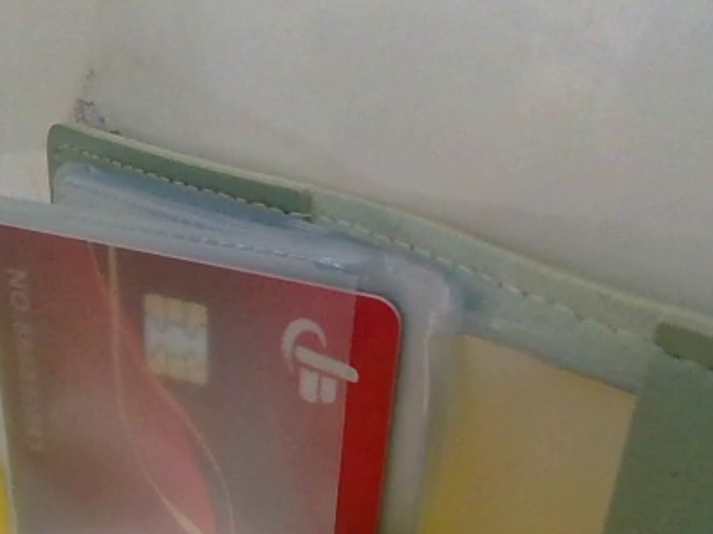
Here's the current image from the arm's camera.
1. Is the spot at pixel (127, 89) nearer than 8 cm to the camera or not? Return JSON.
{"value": false}
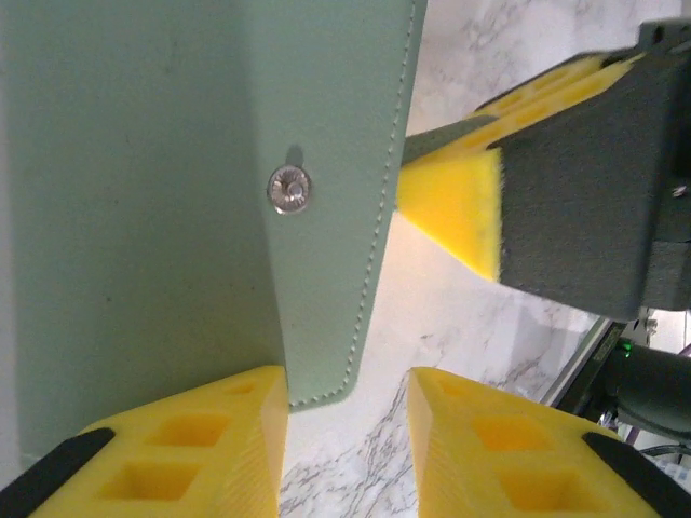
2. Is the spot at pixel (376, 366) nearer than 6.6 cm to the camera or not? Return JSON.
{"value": false}
